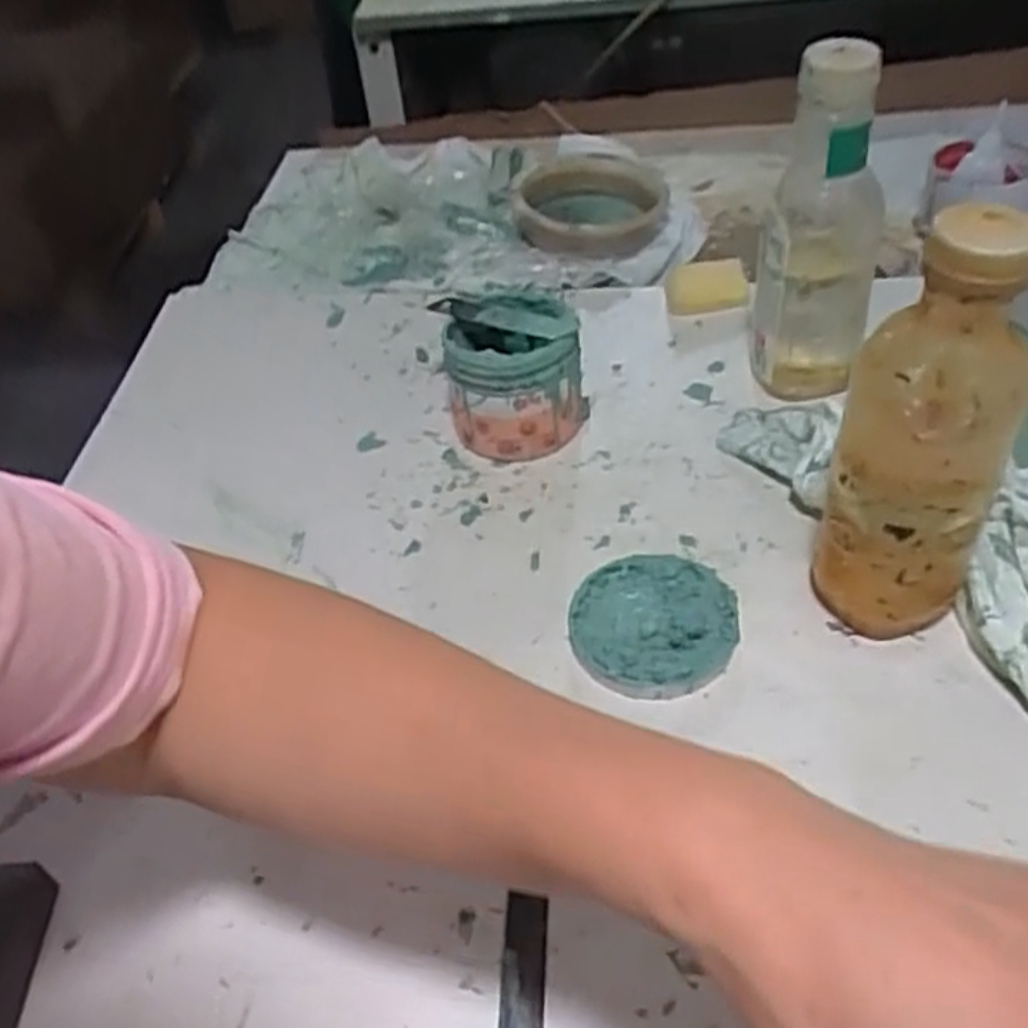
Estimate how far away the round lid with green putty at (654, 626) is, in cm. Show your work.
Edge pixels: (567, 626), (740, 626)
True size ≈ 8.8 cm
Apparent size = 740 - 567 = 173 px
Focal length ≈ 990 px
Distance = focal length * true size / apparent size = 990 * 8.8 / 173 = 50.4 cm
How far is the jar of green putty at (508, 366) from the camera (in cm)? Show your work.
Edge pixels: (508, 291), (508, 462)
True size ≈ 10.5 cm
Apparent size = 462 - 291 = 171 px
Distance = focal length * true size / apparent size = 990 * 10.5 / 171 = 60.8 cm
